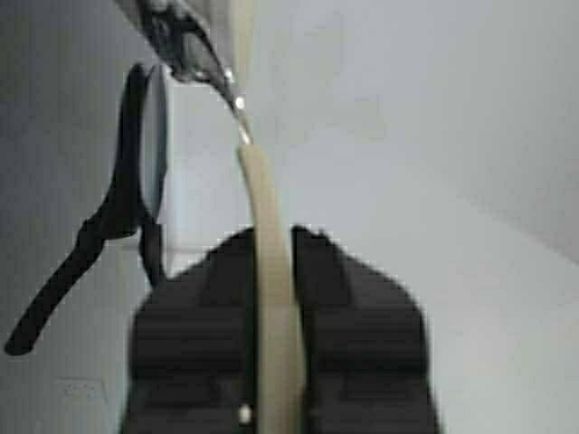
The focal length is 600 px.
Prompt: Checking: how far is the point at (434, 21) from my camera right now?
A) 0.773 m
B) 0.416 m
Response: A) 0.773 m

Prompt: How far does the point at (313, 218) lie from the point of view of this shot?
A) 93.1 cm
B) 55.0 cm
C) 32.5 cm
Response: A) 93.1 cm

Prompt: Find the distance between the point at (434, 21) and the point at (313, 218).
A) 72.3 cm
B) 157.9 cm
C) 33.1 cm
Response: C) 33.1 cm

